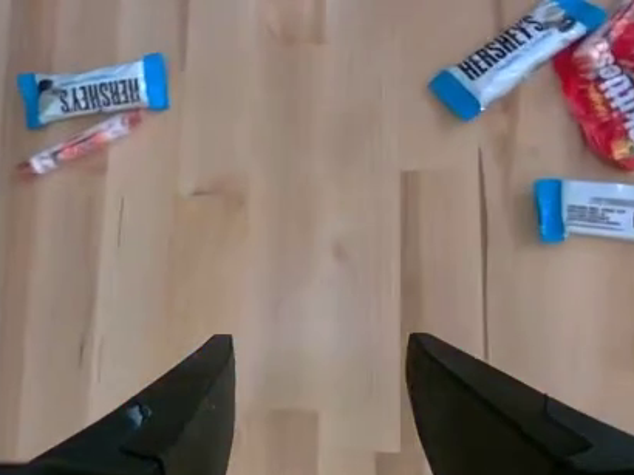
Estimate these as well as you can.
For the longest reach from an image edge to the bar at (633, 214), should the arm enter from the left or right edge?
Left
Which side of the frame should the arm head for if it wants to avoid the bar at (633, 214): right or left?
Left
